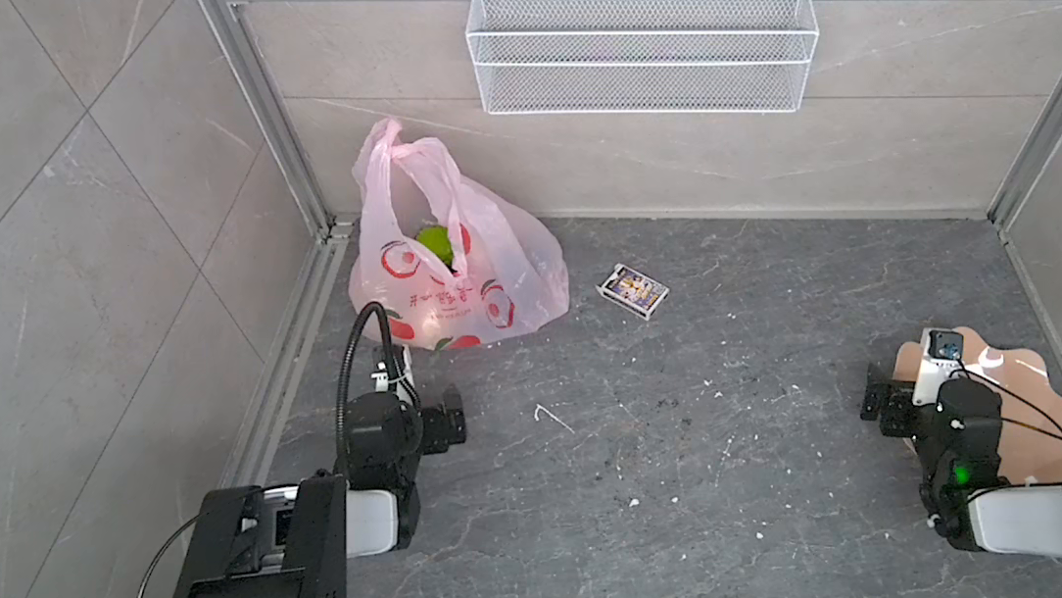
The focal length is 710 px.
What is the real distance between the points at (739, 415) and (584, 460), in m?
0.223
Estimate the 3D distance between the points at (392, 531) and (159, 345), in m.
0.417
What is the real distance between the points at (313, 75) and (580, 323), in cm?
54.1
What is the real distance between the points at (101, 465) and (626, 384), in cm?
61.8
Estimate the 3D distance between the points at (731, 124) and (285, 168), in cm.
71.7
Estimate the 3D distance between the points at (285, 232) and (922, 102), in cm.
104.5
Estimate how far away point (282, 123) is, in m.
1.095
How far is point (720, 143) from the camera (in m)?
1.160
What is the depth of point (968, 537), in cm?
68.7
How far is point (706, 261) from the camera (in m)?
1.178
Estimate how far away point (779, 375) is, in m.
1.034
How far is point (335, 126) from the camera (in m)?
1.129
